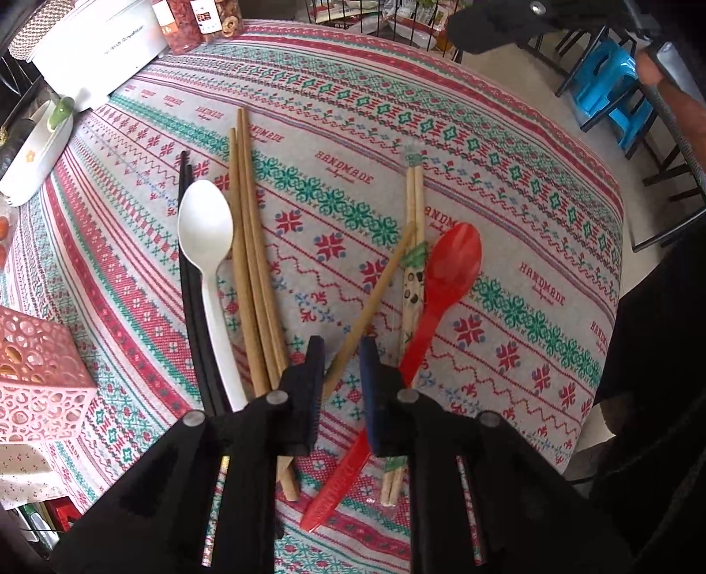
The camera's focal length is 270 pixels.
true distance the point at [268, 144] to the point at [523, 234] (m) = 0.177
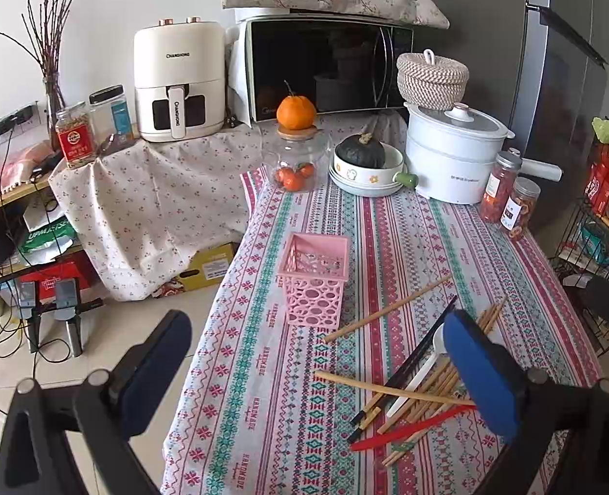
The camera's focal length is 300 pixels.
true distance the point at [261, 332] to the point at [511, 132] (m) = 0.617
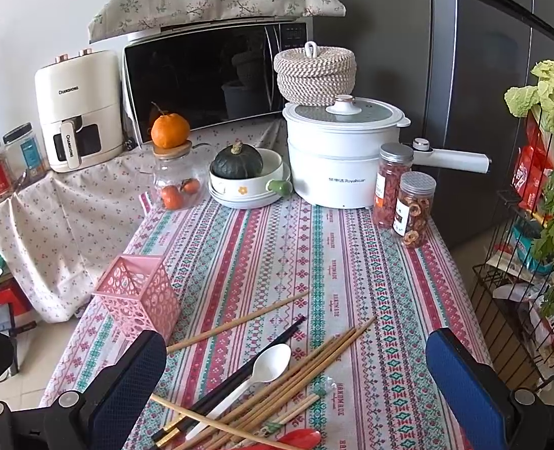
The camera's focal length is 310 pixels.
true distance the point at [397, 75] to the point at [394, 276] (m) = 0.534
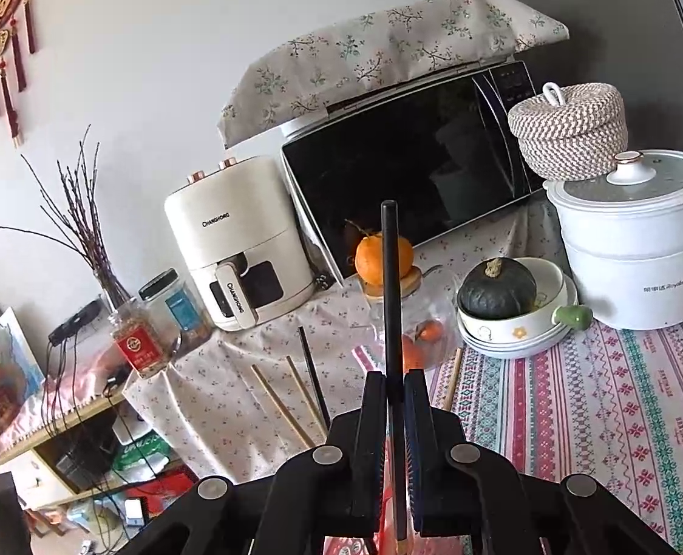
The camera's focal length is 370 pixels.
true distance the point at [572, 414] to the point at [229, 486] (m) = 0.381
